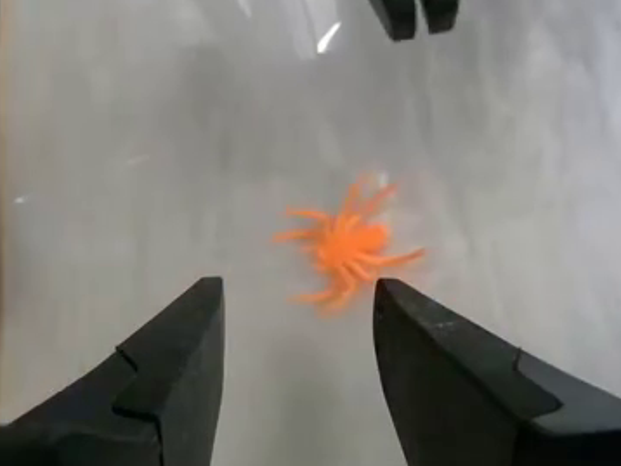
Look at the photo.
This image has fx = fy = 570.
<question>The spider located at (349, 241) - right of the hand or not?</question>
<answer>Yes</answer>
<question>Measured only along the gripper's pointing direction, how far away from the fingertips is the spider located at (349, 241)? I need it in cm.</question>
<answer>Approximately 2.9 centimeters</answer>
